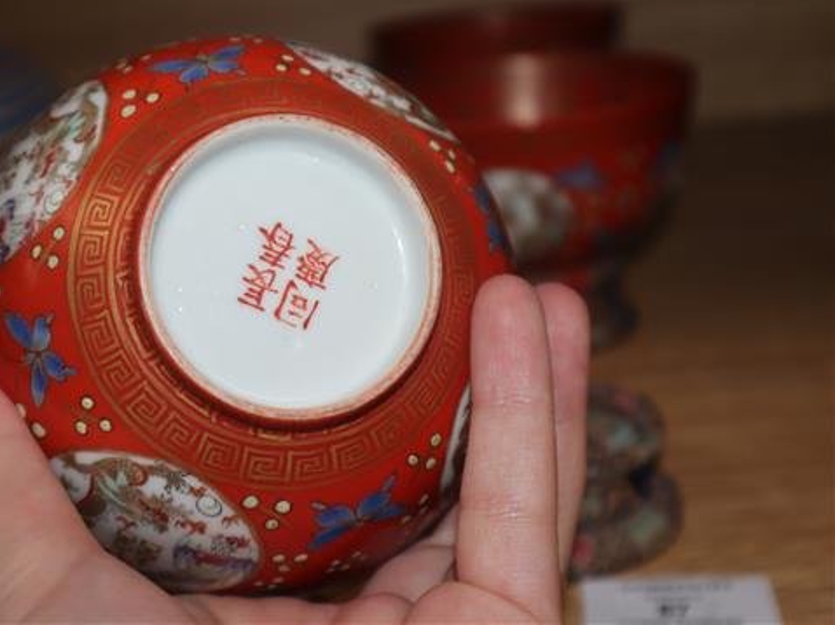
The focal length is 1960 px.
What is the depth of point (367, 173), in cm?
43.9
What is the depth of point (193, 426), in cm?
42.1
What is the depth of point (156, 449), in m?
0.423
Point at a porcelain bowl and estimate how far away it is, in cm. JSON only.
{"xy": [236, 308], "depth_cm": 42.9}
